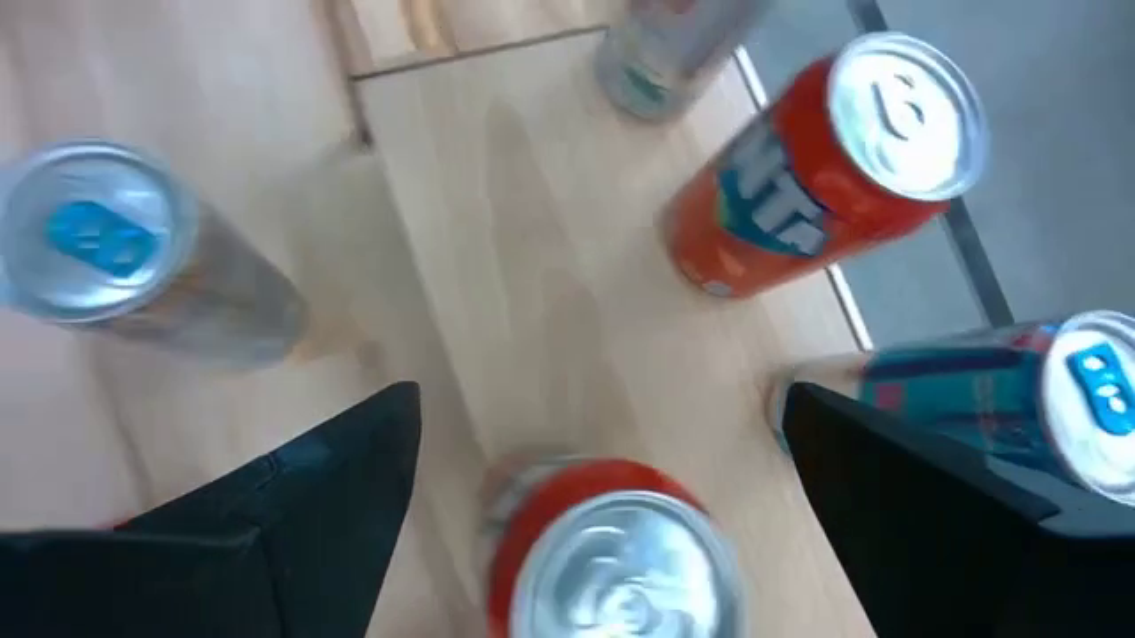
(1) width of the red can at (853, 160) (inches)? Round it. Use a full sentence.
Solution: To grasp the red can at (853, 160), the gripper must open about 2in.
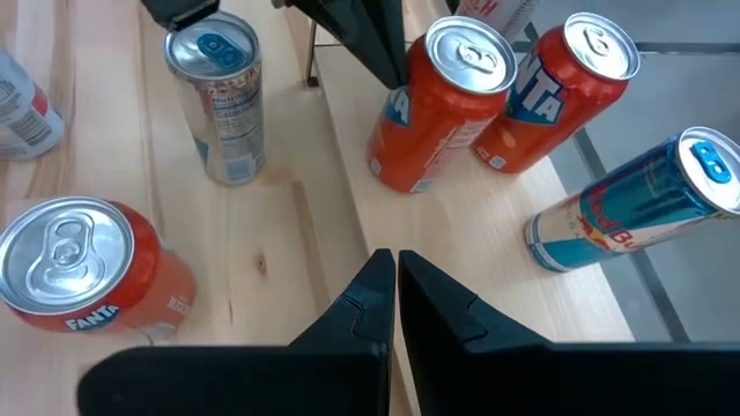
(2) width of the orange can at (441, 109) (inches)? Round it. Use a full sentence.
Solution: To grasp the orange can at (441, 109), the gripper must open about 2in.
